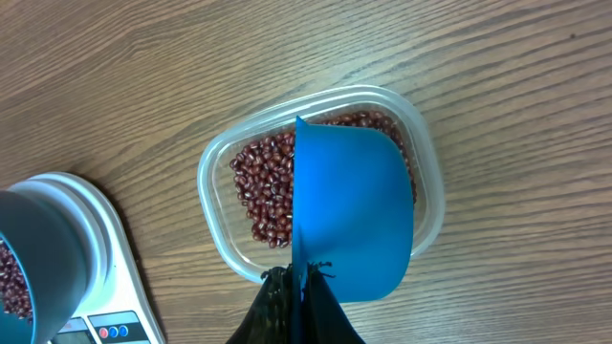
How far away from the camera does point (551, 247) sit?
0.24 meters

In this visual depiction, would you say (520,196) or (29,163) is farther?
(29,163)

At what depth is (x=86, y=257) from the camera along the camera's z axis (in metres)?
0.29

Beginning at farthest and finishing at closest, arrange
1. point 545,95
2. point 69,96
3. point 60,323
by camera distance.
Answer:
point 69,96 → point 60,323 → point 545,95

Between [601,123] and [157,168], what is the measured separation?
0.38m

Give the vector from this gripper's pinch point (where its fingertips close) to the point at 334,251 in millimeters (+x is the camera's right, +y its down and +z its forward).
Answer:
(11, -6, 16)

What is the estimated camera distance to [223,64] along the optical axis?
280 millimetres

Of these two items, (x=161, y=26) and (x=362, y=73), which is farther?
(x=161, y=26)

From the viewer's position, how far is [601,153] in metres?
0.22

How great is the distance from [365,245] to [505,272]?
8.04 inches

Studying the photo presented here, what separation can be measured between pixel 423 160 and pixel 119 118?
0.970 ft

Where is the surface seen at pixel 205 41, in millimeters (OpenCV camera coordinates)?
(-89, -118, 281)

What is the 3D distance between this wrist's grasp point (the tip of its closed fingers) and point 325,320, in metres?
0.03

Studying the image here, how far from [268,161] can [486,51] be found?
0.601 feet

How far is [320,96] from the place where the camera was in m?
0.19

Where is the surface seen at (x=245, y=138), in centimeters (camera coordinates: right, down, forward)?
(-4.0, -2.3, 21.6)

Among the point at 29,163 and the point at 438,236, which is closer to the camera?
the point at 438,236

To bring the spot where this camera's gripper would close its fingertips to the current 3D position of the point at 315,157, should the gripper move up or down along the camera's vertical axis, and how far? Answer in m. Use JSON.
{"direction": "up", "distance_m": 0.040}

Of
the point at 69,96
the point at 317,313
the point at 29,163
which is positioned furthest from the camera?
the point at 29,163

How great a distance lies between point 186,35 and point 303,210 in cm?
24.8

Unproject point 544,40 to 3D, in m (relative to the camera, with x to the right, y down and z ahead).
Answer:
(0.173, -0.093, 0.220)

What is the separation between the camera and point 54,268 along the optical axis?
25.3 cm

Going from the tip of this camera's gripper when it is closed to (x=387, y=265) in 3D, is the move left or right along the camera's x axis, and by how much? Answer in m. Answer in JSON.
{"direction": "right", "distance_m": 0.032}

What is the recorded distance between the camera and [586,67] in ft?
0.71

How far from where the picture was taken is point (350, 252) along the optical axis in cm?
11.3

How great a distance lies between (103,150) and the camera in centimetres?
32.6

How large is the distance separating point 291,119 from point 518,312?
0.24 metres
